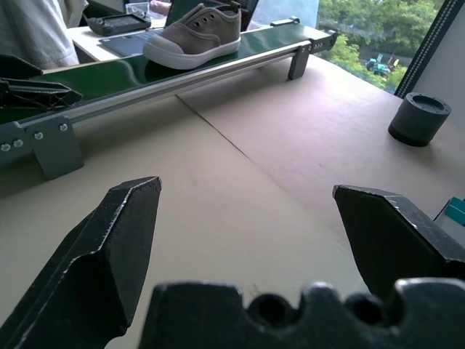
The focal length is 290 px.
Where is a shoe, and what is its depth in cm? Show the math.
Position in the image: (205, 34)
Endpoints: (185, 14), (204, 63)
Apparent span = √((204 - 185)² + (63 - 14)²) = 53 px
Real span ≈ 6.2 cm
Distance from the camera = focal length × real span / apparent span = 290 × 6.2 / 53 = 33.9 cm
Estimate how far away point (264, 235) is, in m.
0.253
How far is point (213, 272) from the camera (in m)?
0.221
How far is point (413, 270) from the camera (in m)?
0.063
